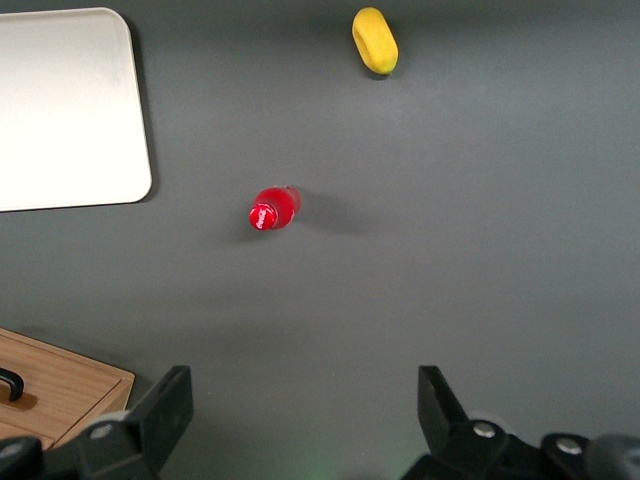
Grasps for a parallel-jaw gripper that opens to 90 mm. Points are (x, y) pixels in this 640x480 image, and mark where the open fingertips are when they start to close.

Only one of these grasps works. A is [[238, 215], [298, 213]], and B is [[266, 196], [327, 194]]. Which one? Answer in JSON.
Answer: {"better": "A", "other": "finger_hits_object"}

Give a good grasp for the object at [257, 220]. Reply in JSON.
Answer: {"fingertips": [[238, 211], [298, 212]]}

